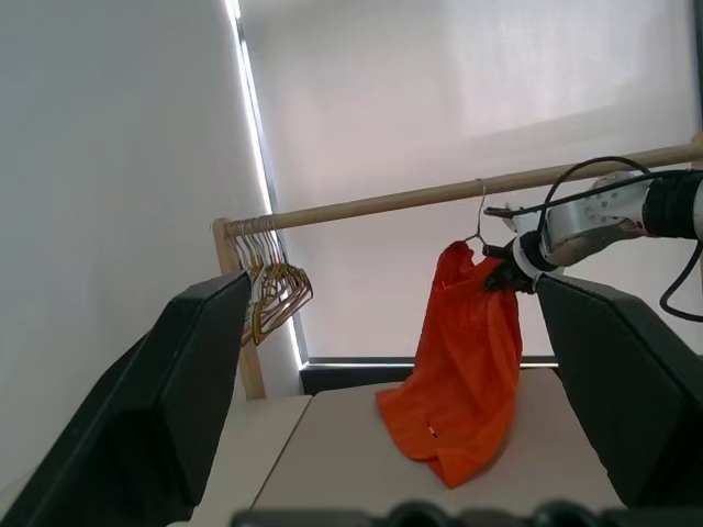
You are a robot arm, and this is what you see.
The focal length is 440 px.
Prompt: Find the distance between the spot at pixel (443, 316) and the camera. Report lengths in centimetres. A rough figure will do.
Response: 61

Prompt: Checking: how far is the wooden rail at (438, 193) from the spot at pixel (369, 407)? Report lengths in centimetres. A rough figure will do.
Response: 36

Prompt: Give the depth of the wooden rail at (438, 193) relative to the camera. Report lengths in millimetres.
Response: 713

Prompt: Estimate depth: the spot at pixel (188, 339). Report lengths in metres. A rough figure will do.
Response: 0.07

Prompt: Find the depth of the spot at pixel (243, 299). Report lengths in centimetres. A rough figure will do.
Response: 10

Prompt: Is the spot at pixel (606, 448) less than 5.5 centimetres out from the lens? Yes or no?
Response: no

